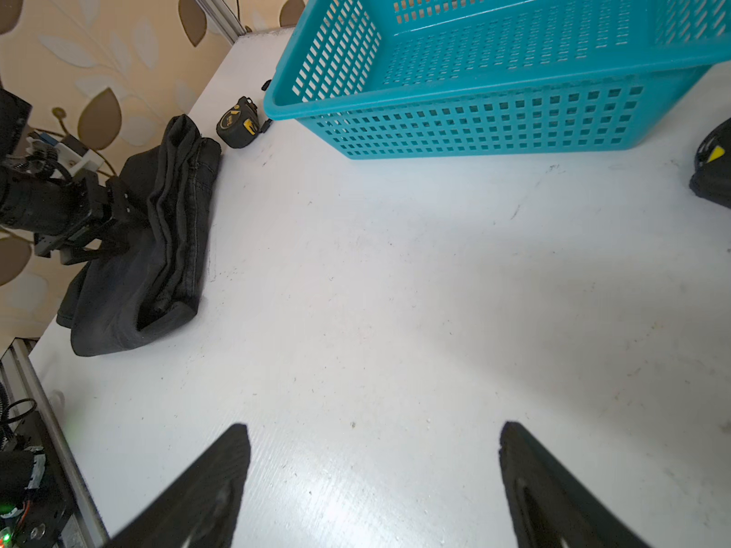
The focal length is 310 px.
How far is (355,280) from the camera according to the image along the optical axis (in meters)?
0.296

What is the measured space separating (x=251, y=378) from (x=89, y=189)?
29.2 centimetres

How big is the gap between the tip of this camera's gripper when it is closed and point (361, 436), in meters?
0.163

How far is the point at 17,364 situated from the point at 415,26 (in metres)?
0.762

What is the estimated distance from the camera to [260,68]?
0.538 m

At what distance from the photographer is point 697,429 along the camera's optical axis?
169 mm

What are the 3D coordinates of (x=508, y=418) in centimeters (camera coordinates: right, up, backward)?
(9.6, -9.1, -20.7)

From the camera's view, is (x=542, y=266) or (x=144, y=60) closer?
(x=542, y=266)

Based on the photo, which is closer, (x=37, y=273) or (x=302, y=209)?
(x=302, y=209)

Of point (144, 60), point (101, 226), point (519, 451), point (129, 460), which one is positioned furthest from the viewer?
point (144, 60)

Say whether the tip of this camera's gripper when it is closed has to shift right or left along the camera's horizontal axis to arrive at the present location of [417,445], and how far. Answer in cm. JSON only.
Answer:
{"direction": "right", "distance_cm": 3.8}

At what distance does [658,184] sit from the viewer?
21.8 centimetres

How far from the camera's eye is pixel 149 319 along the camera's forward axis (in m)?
0.367

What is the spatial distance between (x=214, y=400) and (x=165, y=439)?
6.7cm

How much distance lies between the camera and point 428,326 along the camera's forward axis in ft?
0.824

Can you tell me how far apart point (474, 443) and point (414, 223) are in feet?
0.574

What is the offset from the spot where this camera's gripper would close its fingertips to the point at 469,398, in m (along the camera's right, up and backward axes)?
(0.074, -0.035, -0.125)

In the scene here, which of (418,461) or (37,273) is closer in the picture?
(418,461)

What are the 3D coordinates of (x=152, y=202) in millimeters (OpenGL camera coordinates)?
(-284, 89, -414)

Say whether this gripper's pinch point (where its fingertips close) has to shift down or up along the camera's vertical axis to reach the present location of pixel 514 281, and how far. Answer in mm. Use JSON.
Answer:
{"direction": "up", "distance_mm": 43}

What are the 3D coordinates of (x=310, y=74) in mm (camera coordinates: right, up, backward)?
(-56, 195, -317)

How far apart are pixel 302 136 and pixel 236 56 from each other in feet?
1.103

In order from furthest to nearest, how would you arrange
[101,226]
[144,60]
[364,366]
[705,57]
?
[144,60]
[101,226]
[364,366]
[705,57]

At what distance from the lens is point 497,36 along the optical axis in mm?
329

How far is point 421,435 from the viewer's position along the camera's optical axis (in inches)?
8.88

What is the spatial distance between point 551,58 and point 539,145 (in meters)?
0.110

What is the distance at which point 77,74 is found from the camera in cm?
52.4
